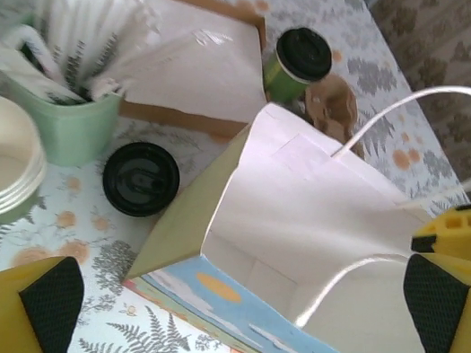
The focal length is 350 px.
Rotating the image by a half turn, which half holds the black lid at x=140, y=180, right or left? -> right
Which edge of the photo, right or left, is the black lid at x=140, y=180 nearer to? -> left
